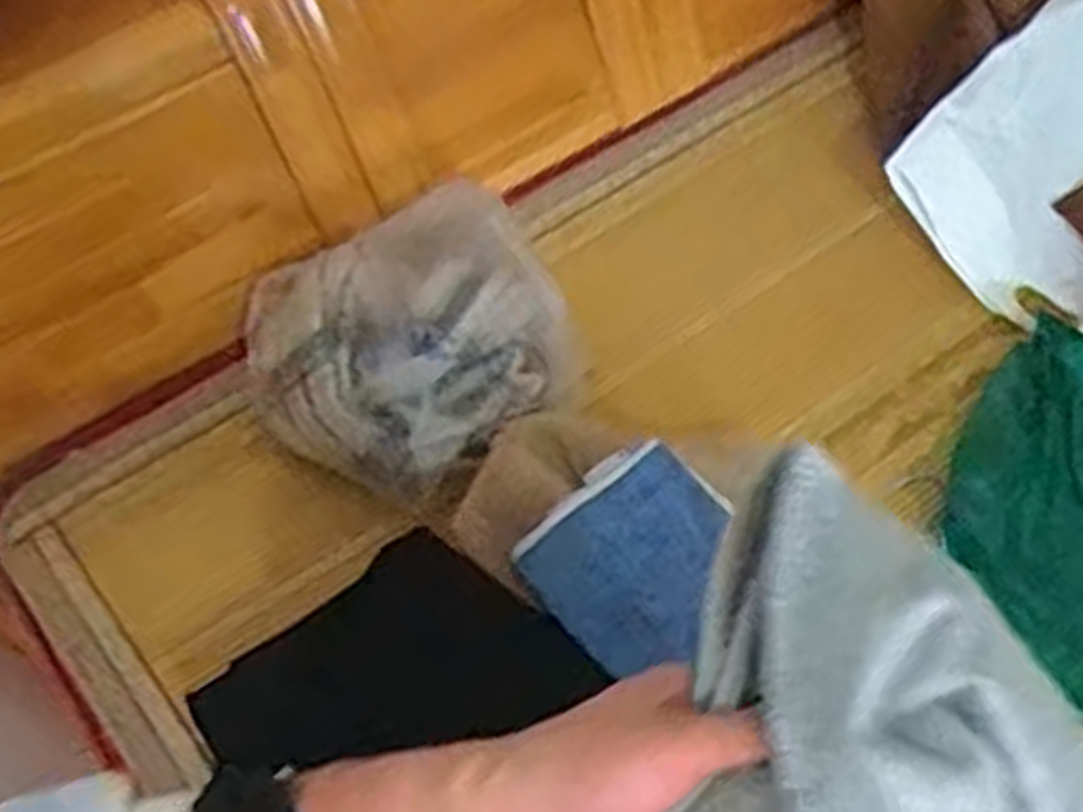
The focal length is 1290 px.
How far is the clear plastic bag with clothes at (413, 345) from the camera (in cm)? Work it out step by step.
Edge pixels: (275, 438), (549, 272)
Physical size ≈ 30.3 cm
Apparent size = √((549 − 275)² + (438 − 272)²) = 320 px
Depth = focal length × physical size / apparent size = 1290 × 30.3 / 320 = 122.1 cm
